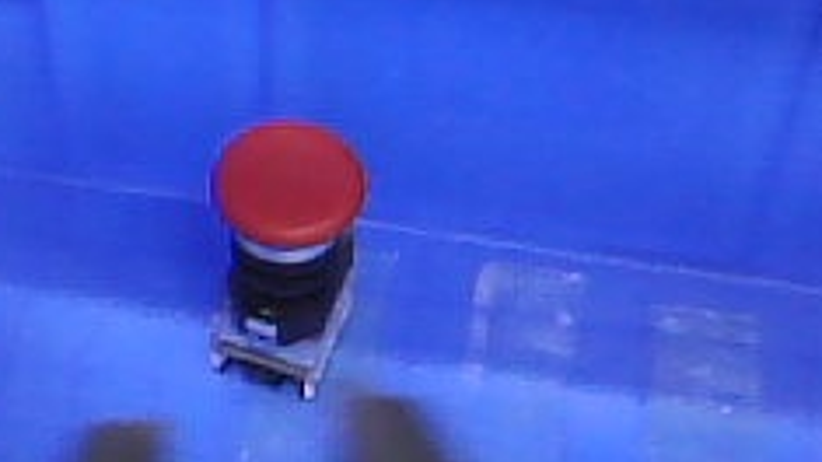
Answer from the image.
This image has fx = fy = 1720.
(1) How wide do my fingers need to spread to hold the red button at x=288, y=176?
a. 17 mm b. 37 mm c. 56 mm d. 25 mm
Solution: b
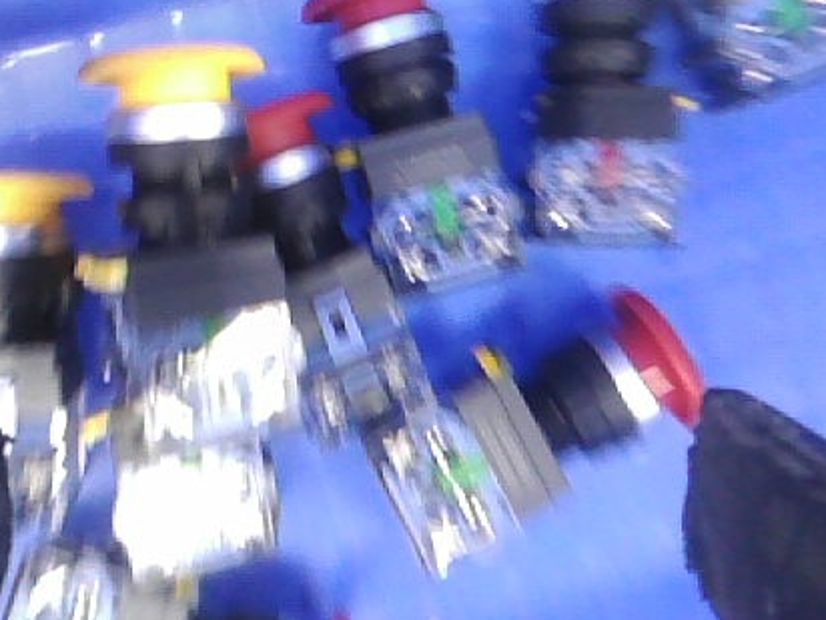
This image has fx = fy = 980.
(2) How wide do my fingers need to spread to hold the yellow button at x=171, y=73? Answer in mm.
Solution: 11 mm
